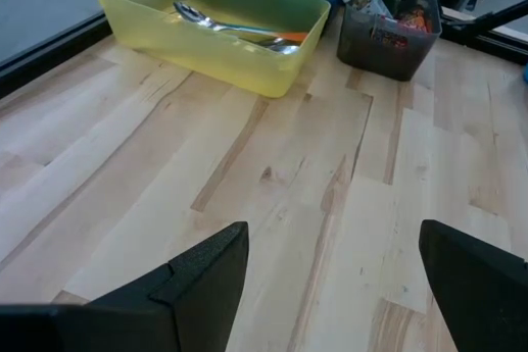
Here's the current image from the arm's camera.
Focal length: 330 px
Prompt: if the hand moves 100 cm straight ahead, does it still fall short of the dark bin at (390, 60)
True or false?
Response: false

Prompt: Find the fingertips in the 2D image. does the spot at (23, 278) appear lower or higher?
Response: In the 2D image, the spot at (23, 278) appears lower than the fingertips.

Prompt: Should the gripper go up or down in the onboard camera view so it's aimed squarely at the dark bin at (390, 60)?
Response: It's up.

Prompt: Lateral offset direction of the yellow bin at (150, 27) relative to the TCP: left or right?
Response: Left, judging by the image.

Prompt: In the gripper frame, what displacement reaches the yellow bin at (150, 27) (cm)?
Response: The fingertips will meet the yellow bin at (150, 27) after a gripper-frame move of 19.4 cm to the left, 8.9 cm up and 32.5 cm forward.

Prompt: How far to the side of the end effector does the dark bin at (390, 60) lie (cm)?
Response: Roughly 11.2 cm to the right for the dark bin at (390, 60).

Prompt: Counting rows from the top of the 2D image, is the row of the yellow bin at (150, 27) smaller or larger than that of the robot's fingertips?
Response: The row number is smaller for the yellow bin at (150, 27).

